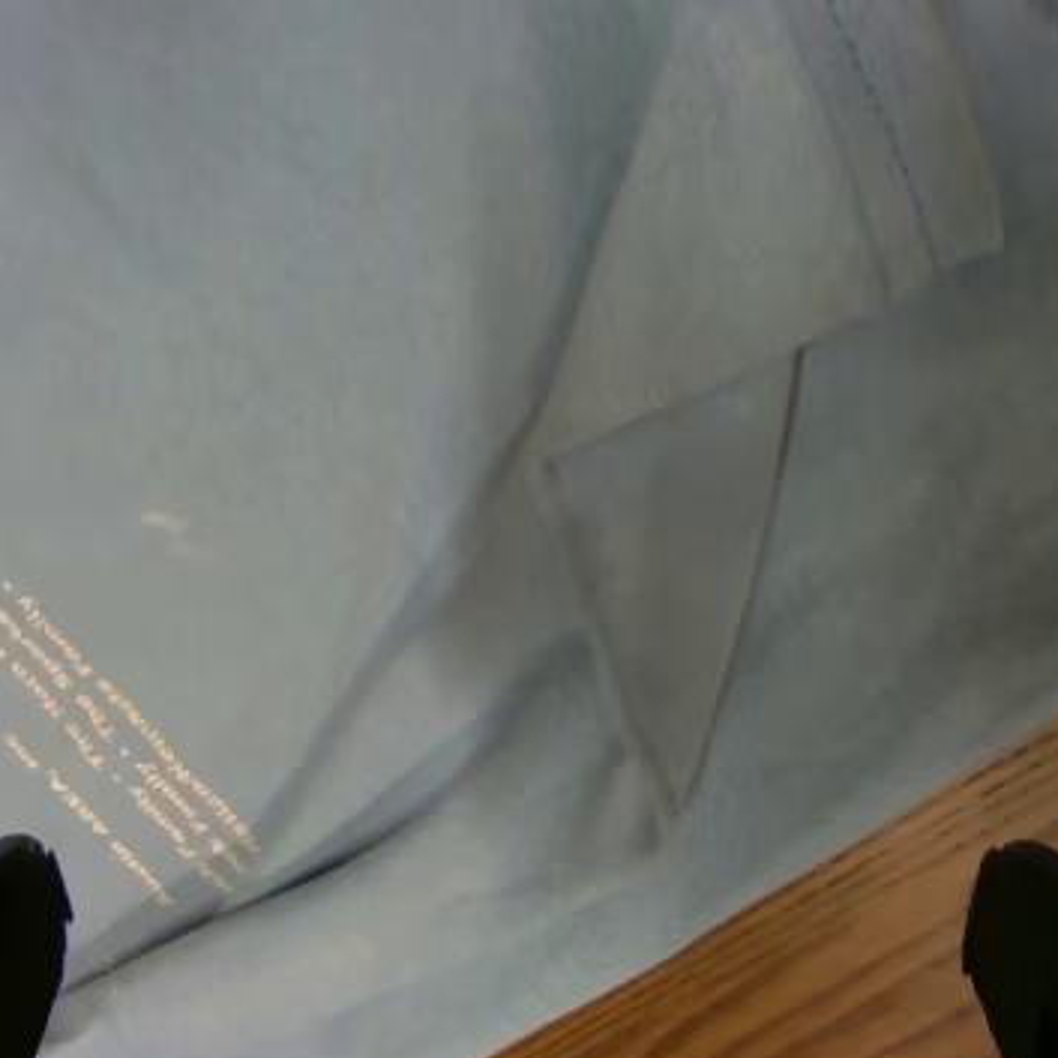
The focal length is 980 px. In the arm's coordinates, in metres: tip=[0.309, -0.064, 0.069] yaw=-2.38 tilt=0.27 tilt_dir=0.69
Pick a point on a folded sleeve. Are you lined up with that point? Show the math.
Folded sleeve: pixel (720, 570)
Spot straight below the gripper: (641, 571)
Gap right in the picture ~ 0.013 m
Gap up in the picture ~ 0.002 m
Picture right, in the arm's axes = (cos(yaw), sin(yaw)) = (cos(-2.38), sin(-2.38)) = (-0.724, -0.690)
Picture up, in the arm's axes = (-sin(yaw), cos(yaw)) = (0.690, -0.724)
Move = gap right * picture right + gap up * picture up = 0.013 * (-0.724, -0.690) + 0.002 * (0.690, -0.724) = (-0.008, -0.010) m
New position = tip + move = (0.309, -0.064) + (-0.008, -0.010) = (0.301, -0.074) m
Length of the move = sqrt((-0.008)**2 + (-0.010)**2) = 0.013 m
Lined up (within 0.02 m)? 0.013 < 0.02, so yes
